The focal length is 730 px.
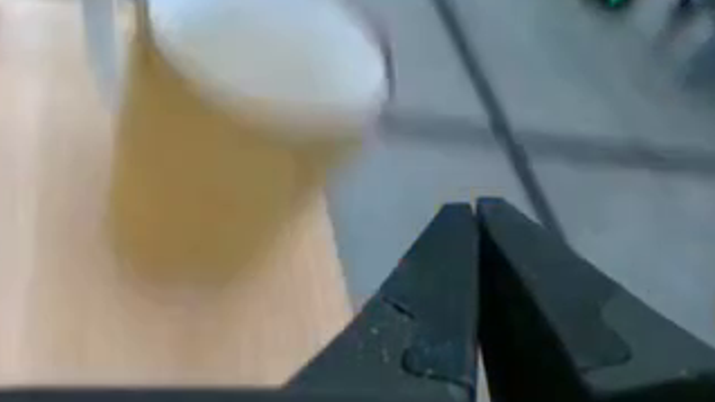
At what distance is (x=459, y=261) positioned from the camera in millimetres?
84

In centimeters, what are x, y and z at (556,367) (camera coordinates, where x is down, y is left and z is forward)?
(1.5, -1.8, 6.8)

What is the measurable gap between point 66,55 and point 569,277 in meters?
0.346

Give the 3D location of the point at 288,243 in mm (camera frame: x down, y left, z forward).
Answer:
(19, 32, 354)

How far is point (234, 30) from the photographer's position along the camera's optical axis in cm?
25.1

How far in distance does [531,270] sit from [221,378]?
239 millimetres

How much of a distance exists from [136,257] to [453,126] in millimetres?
1887

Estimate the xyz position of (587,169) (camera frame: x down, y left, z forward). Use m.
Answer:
(-0.102, -0.736, 2.296)

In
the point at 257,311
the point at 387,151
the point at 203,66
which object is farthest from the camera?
the point at 387,151

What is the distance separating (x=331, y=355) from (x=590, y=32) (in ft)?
10.192

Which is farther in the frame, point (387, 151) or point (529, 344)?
point (387, 151)

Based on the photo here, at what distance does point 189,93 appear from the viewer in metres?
0.242

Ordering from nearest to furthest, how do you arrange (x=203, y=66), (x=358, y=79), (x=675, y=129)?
(x=203, y=66)
(x=358, y=79)
(x=675, y=129)

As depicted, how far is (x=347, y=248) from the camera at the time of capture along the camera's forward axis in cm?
169.9

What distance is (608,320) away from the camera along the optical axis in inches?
2.71

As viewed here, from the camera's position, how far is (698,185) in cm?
251.7

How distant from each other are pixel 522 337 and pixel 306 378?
0.092 ft

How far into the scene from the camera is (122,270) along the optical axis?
0.311m

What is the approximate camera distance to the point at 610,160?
239.0 cm

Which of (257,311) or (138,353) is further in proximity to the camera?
(257,311)

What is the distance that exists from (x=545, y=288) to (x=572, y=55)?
2.840m

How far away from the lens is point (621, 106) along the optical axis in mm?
2639

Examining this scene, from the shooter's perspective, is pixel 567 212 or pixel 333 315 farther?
pixel 567 212
